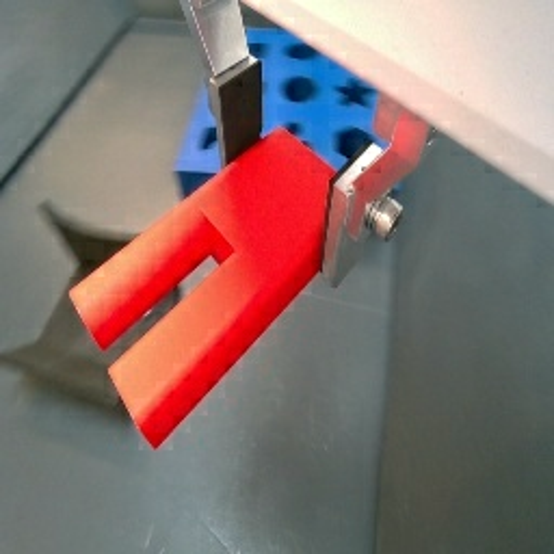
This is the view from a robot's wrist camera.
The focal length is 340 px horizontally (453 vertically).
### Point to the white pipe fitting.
I don't see a white pipe fitting.

### Can the camera see the red block right now? Answer yes or no.
yes

